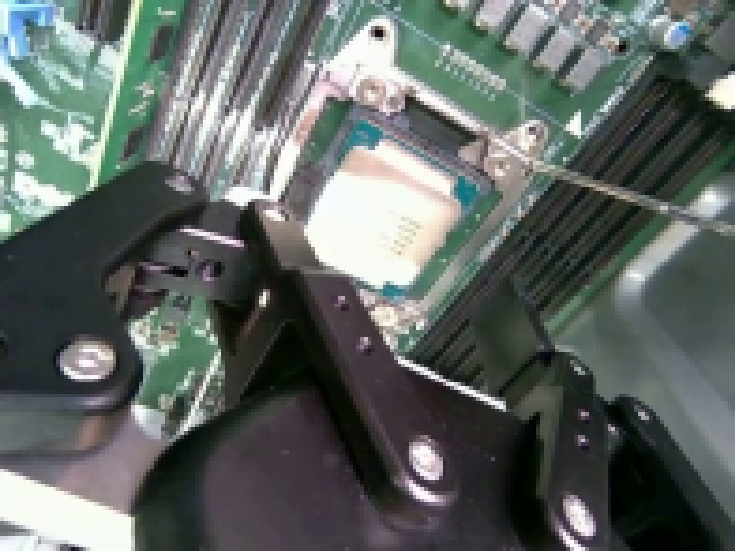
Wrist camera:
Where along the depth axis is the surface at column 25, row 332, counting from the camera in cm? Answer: 5.7 centimetres
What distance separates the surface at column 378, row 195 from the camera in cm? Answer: 14.6 centimetres
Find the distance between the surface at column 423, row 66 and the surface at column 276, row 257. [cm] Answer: 7.4 centimetres
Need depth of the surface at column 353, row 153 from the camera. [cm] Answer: 14.0 centimetres
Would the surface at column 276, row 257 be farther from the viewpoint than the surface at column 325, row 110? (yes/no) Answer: no
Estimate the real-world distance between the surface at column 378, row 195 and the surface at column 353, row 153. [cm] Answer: 1.6 centimetres
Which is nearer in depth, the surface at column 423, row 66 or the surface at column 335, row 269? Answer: the surface at column 423, row 66
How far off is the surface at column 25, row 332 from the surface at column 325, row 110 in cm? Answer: 10.3 centimetres
